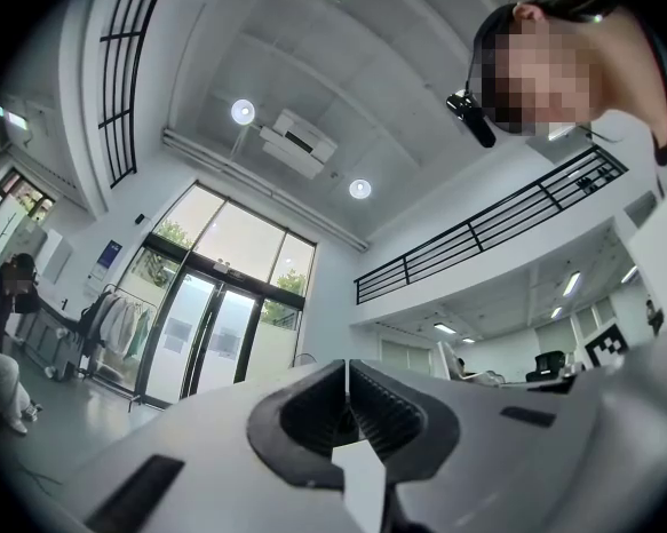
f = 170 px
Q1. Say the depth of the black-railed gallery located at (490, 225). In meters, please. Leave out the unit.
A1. 2.571

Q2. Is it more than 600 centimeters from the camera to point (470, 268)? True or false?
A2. false

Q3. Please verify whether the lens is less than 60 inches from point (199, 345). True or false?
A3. false

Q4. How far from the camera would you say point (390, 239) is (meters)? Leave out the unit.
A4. 4.700

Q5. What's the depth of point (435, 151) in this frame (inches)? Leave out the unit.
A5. 153.0

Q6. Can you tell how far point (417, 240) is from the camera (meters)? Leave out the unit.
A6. 3.872

